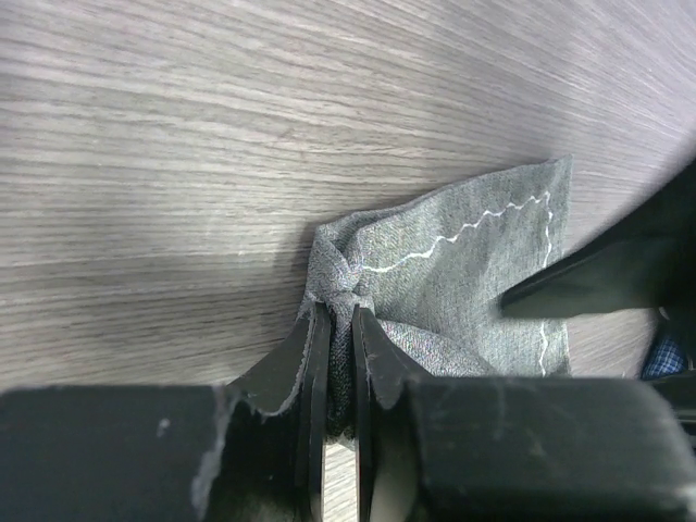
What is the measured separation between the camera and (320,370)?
0.09m

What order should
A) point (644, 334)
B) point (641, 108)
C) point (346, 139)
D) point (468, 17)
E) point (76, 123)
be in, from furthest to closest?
point (644, 334)
point (641, 108)
point (468, 17)
point (346, 139)
point (76, 123)

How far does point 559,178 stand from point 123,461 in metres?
0.29

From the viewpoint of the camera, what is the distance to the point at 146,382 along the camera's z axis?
128 mm

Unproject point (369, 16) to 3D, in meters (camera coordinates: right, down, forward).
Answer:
(0.008, -0.093, 0.159)

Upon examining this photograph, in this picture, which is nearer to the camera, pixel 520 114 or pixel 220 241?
pixel 220 241

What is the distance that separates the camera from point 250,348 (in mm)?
149

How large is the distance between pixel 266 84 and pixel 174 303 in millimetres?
76

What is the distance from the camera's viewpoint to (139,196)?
119 millimetres

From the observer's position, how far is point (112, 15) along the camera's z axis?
0.11 m

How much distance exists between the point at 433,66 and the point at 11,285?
0.17 meters

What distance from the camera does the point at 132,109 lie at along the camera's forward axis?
11.4 centimetres

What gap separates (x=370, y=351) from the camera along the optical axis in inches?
3.90

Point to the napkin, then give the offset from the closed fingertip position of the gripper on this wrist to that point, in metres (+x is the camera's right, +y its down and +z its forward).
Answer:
[469, 273], offset (0.066, -0.013, 0.072)

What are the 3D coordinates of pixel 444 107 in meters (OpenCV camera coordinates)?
(0.043, -0.071, 0.193)

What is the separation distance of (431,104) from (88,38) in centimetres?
13.1

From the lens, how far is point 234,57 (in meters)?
0.13

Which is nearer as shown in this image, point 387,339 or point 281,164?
point 387,339
